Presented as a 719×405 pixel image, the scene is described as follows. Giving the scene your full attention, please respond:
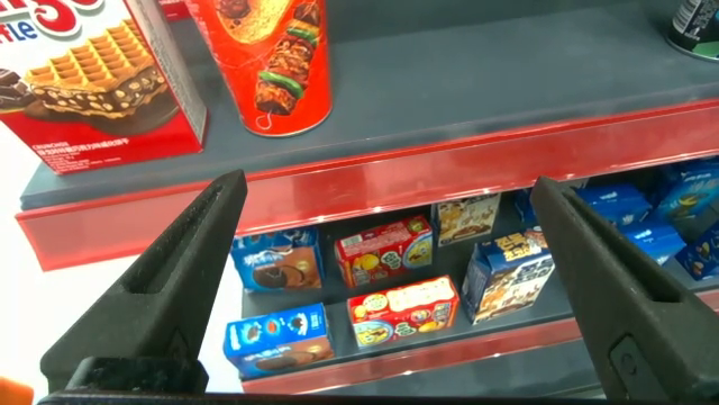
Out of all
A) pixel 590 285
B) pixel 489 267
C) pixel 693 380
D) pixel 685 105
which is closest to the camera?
pixel 693 380

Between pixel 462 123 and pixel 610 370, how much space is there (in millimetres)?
174

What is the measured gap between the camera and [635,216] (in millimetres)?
493

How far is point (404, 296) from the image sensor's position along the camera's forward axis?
0.475 m

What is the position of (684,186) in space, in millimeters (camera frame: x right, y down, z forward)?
(418, -27, 466)

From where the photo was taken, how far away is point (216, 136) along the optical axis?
237 mm

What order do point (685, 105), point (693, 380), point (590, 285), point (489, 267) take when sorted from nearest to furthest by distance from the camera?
point (693, 380)
point (590, 285)
point (685, 105)
point (489, 267)

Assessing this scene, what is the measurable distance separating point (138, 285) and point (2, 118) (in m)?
0.185

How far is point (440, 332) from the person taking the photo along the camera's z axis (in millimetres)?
514

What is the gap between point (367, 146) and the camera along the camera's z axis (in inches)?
8.99

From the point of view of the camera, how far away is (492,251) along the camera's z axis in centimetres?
44.0

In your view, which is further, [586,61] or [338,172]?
[586,61]

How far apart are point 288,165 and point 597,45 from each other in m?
0.260

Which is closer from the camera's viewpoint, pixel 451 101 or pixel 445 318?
pixel 451 101

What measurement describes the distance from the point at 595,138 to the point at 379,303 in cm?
31.7

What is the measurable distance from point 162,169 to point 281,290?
14.65 inches

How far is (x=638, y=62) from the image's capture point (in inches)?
10.65

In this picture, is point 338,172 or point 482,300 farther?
point 482,300

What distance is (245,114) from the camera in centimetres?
22.6

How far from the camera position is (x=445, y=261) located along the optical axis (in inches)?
22.65

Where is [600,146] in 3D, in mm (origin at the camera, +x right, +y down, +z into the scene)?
(159, -40, 239)

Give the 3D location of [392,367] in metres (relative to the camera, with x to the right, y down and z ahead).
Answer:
(0.048, 0.229, 0.524)

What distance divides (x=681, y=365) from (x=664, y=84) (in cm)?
26.6
